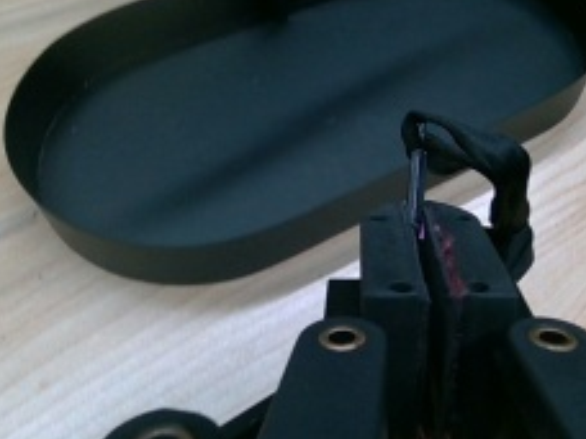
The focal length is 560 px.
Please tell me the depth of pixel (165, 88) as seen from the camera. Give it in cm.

28.8 cm.

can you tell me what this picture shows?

a dark robot gripper is holding a dark looped strip near a black, rounded shallow tray on a pale wood-look surface.

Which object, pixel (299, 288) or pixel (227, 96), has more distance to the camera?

Pixel (227, 96) lies farther out.

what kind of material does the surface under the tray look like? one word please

wood

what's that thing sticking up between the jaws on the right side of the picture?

it's a dark, twisted loop that looks like a strap or cord, with a thin shiny part going down between the jaws.

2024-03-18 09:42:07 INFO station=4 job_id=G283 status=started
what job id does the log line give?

the job id is G283.

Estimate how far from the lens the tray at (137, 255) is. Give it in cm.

Around 21.1 cm.

